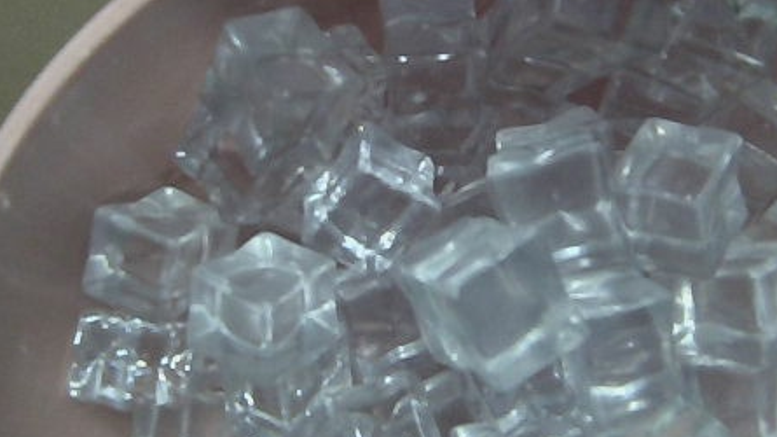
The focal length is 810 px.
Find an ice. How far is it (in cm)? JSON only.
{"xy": [151, 243], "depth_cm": 16.4}
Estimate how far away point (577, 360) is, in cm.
16.1
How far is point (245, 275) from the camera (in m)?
0.167
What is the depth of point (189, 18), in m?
0.135
